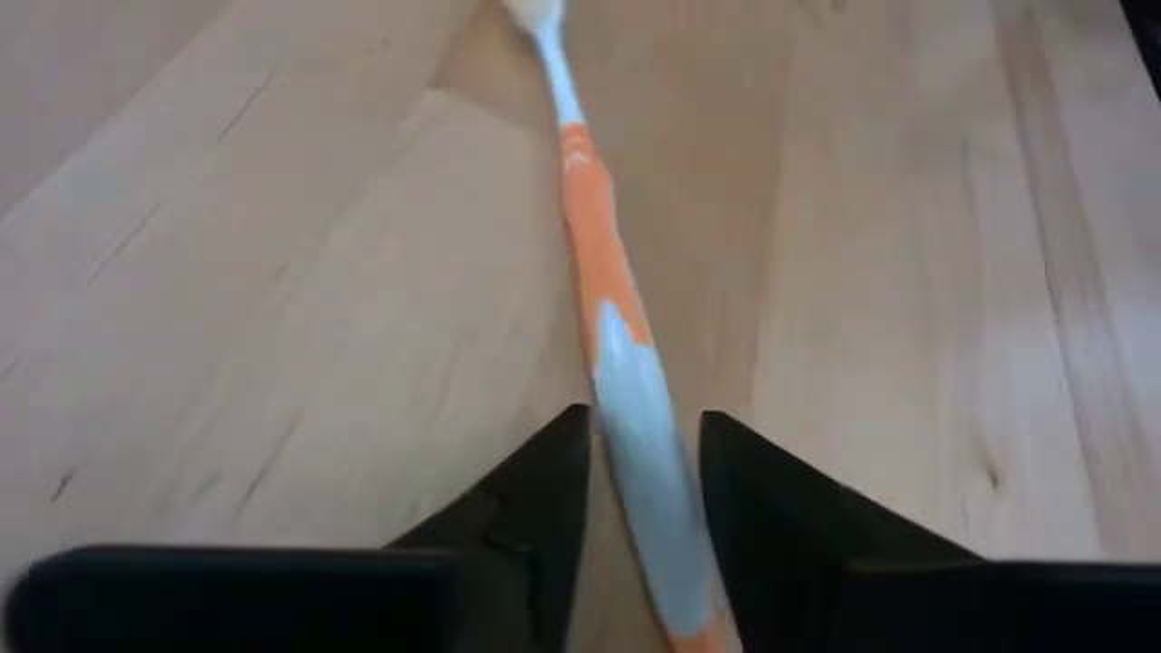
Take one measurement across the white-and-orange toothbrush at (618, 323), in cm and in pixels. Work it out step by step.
Physical size ≈ 1.0 cm
Endpoints: (584, 333), (644, 317)
Size in the image = sqrt((644 - 584)^2 + (333 - 317)^2) = 62 px
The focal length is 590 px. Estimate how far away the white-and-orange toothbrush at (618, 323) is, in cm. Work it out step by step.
Distance from the camera = focal length * physical size / size in the image = 590 * 1.0 / 62 = 9.5 cm
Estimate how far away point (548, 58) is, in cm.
11.4
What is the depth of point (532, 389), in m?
0.09
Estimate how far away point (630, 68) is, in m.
0.12
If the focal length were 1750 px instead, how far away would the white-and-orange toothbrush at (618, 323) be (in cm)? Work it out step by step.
Distance from the camera = focal length * physical size / size in the image = 1750 * 1.0 / 62 = 28.2 cm
